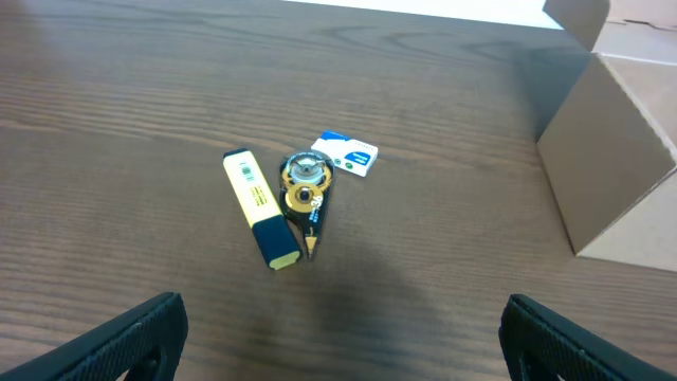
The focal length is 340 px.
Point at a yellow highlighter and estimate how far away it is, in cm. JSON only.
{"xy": [278, 245], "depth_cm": 23.5}
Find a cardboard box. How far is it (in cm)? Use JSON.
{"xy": [607, 149], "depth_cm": 24.1}
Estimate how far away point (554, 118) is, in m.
0.320
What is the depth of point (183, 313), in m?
0.097
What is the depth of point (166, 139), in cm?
31.6
